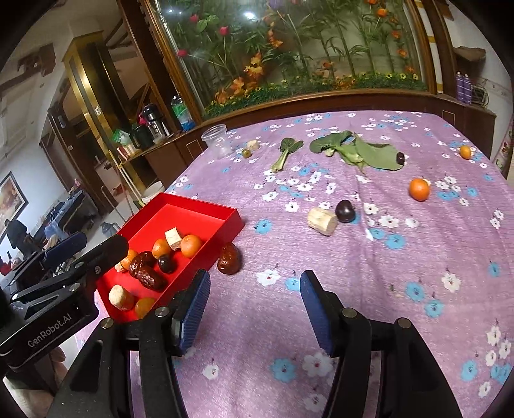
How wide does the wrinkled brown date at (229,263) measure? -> 2.6 cm.
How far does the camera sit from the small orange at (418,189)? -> 20.1 cm.
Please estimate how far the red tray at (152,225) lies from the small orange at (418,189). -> 47.8 cm.
